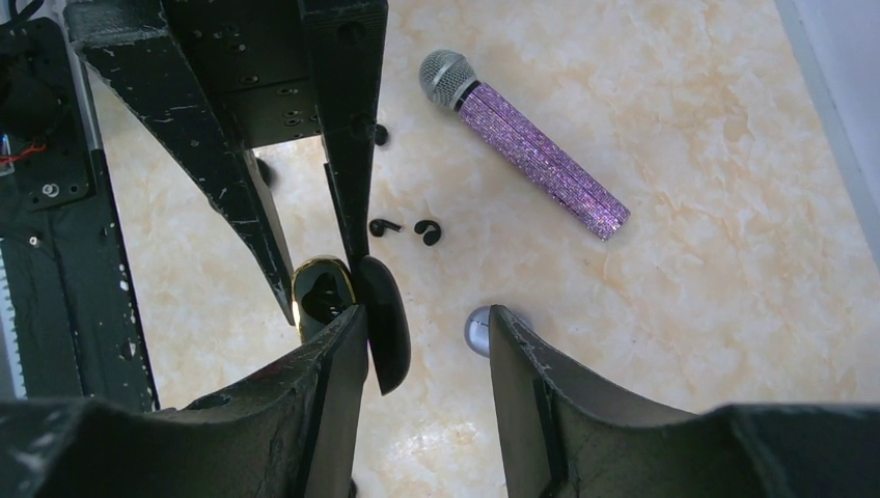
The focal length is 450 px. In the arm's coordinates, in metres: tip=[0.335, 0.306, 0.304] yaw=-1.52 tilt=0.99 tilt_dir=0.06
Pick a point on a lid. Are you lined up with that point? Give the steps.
Lid: at (385, 327)
Where the gripper would land if it went straight down: (433, 308)
Offset right in the picture ~ -0.015 m
Offset up in the picture ~ -0.005 m
Picture right, in the arm's axes = (cos(yaw), sin(yaw)) = (cos(-1.52), sin(-1.52)) = (0.051, -0.999)
Picture up, in the arm's axes = (-sin(yaw), cos(yaw)) = (0.999, 0.051)
Move = offset right * picture right + offset up * picture up = -0.015 * (0.051, -0.999) + (-0.005) * (0.999, 0.051) = (-0.006, 0.015) m
Target = tip + move = (0.335, 0.306) + (-0.006, 0.015) = (0.329, 0.321) m
Distance to move = sqrt((-0.006)**2 + 0.015**2) = 0.016 m
Lined up (within 0.02 m)? 0.016 < 0.02, so yes
